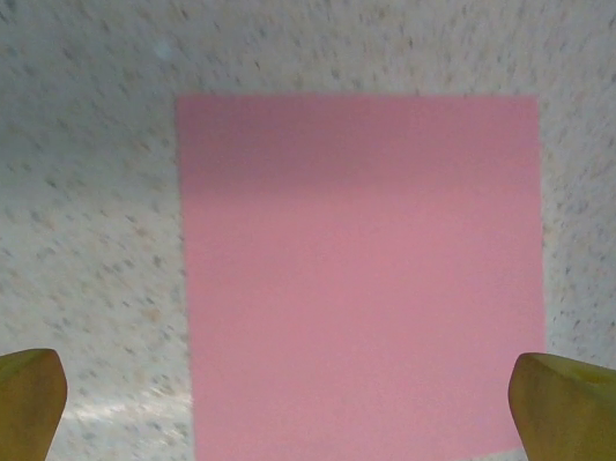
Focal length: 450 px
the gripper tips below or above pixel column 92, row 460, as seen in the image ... Above
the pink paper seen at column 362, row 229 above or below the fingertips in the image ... Above
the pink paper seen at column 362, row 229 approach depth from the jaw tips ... 13.0 cm
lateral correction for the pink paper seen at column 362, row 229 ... Right
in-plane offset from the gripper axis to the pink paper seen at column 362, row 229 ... 3.8 cm to the right, then 3.7 cm down
